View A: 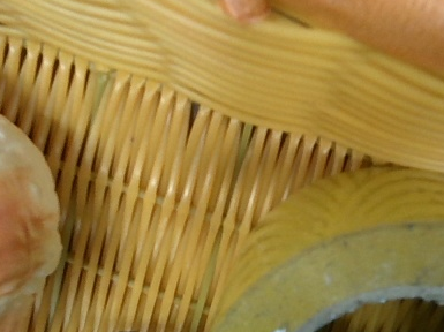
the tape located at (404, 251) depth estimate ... 8.8 cm.
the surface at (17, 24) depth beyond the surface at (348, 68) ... 4.4 cm.
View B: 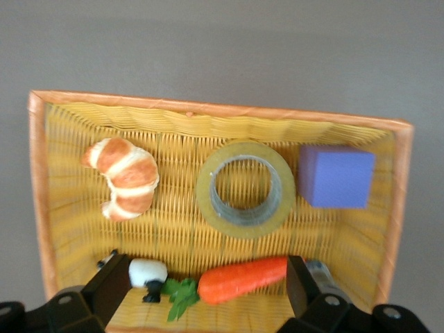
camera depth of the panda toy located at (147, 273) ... 33.9 cm.
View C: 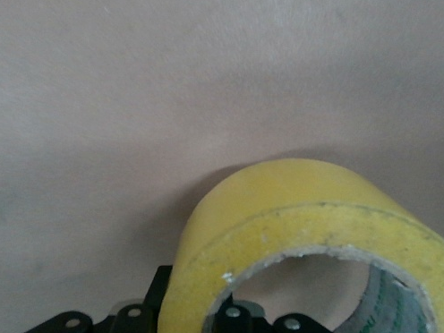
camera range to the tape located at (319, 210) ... 10.4 cm.
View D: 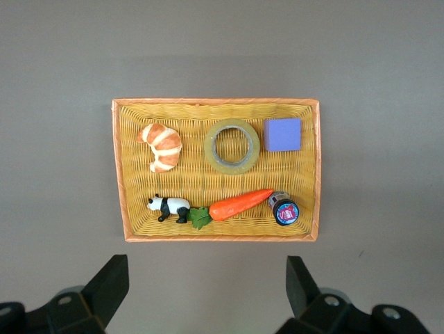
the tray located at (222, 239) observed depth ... 54.6 cm.
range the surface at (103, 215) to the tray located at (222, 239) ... 27.8 cm.
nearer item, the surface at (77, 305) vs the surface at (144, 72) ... The surface at (77, 305).
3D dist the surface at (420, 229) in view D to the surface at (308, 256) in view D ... 26.4 cm.
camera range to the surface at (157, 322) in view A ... 15.7 cm.
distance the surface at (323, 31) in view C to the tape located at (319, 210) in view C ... 10.3 cm.
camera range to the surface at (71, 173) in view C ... 16.4 cm.
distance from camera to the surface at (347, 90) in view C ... 17.6 cm.
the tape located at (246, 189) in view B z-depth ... 35.4 cm.
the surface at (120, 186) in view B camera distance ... 29.9 cm.
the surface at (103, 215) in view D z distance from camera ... 60.6 cm.
